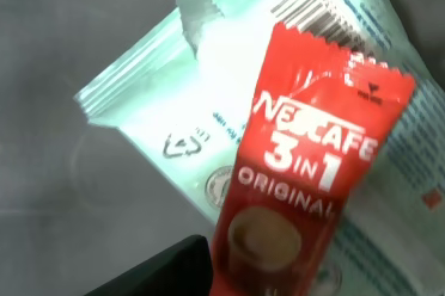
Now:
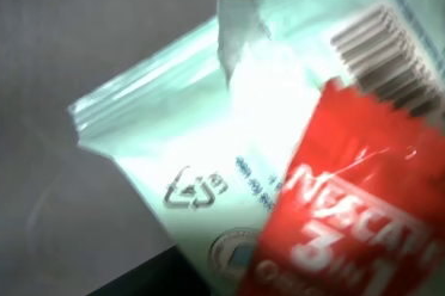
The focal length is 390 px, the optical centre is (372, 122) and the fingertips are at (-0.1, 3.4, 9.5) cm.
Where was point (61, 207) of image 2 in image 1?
[91, 158]
